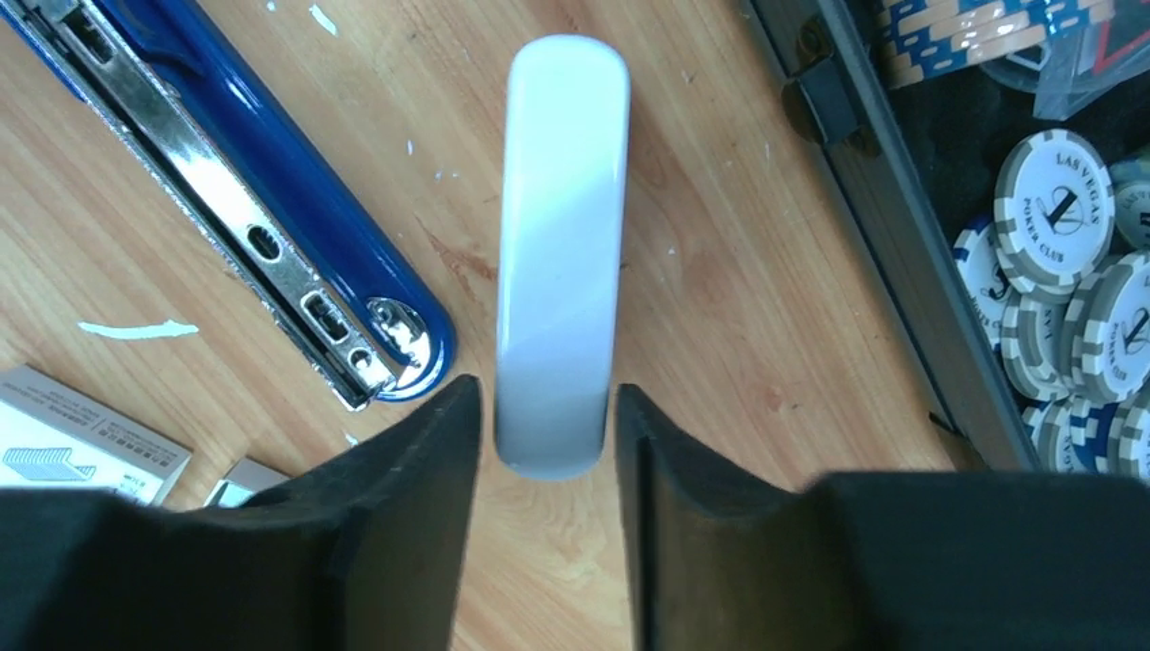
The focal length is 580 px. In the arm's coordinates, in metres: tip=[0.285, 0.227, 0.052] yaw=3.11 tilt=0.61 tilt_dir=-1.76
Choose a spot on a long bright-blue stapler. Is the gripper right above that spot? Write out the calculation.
Long bright-blue stapler: pixel (141, 57)
Going straight down, the gripper lands at: (545, 392)
Offset right in the image ~ -0.089 m
Offset up in the image ~ 0.080 m
Image right, in the arm's axes = (cos(yaw), sin(yaw)) = (cos(3.11), sin(3.11)) = (-1.000, 0.032)
Image up, in the arm's axes = (-sin(yaw), cos(yaw)) = (-0.032, -1.000)
Move = offset right * image right + offset up * image up = -0.089 * (-1.000, 0.032) + 0.080 * (-0.032, -1.000) = (0.086, -0.083) m
Goal = tip + move = (0.285, 0.227) + (0.086, -0.083) = (0.371, 0.144) m
Length of the move = sqrt(0.086**2 + (-0.083)**2) = 0.120 m
Lined up (within 0.02 m)? 0.120 >= 0.02, so no
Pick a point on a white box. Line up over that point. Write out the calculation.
White box: pixel (246, 471)
Going straight down, the gripper lands at: (545, 392)
Offset right in the image ~ -0.094 m
Offset up in the image ~ -0.037 m
Image right, in the arm's axes = (cos(yaw), sin(yaw)) = (cos(3.11), sin(3.11)) = (-1.000, 0.032)
Image up, in the arm's axes = (-sin(yaw), cos(yaw)) = (-0.032, -1.000)
Move = offset right * image right + offset up * image up = -0.094 * (-1.000, 0.032) + (-0.037) * (-0.032, -1.000) = (0.095, 0.034) m
Goal = tip + move = (0.285, 0.227) + (0.095, 0.034) = (0.380, 0.261) m
Length of the move = sqrt(0.095**2 + 0.034**2) = 0.101 m
Lined up to begin with (within 0.02 m)? 0.101 >= 0.02, so no
